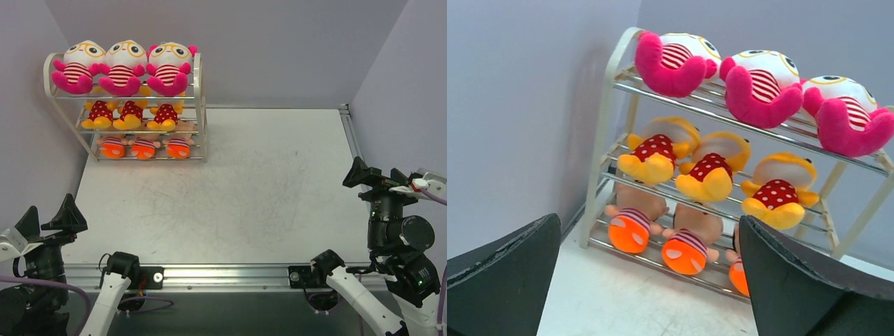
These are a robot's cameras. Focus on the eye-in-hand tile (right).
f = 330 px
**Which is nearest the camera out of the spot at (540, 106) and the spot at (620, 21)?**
The spot at (540, 106).

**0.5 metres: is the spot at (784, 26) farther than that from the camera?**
Yes.

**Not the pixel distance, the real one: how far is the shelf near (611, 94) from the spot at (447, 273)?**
0.455 metres.

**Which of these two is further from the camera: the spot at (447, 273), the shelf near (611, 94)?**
The shelf near (611, 94).

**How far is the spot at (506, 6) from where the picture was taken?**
0.333 metres.

